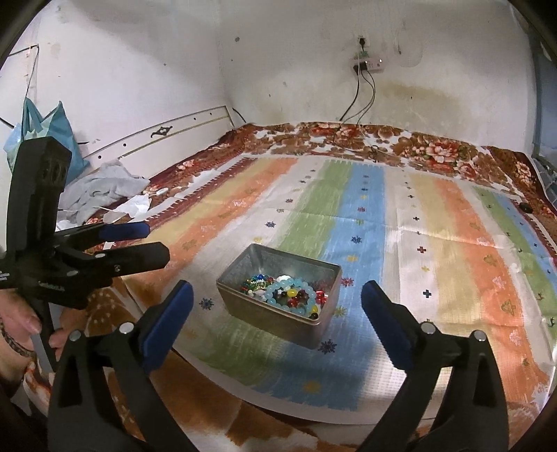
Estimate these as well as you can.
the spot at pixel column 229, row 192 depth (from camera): 65 cm
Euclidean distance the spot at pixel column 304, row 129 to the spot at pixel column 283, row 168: 55 cm
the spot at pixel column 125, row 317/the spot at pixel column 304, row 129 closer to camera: The spot at pixel column 125, row 317
